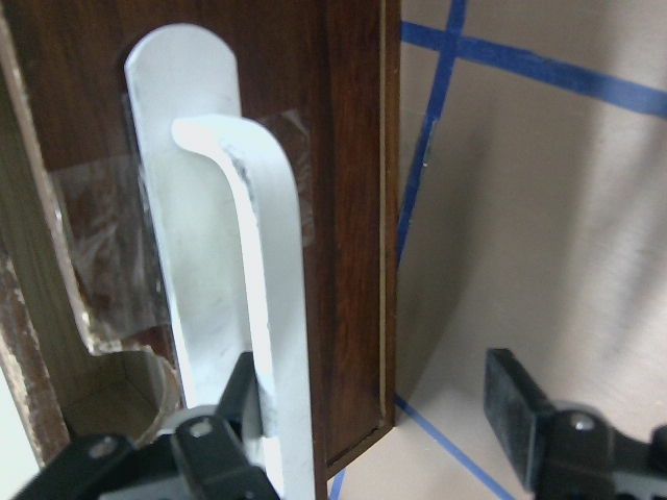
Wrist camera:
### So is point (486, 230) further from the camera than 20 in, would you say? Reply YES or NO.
NO

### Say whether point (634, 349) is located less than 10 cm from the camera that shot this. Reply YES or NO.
NO

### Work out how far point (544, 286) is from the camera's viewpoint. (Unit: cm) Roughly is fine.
Around 24 cm

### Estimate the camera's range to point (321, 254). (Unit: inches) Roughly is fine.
Around 10 in

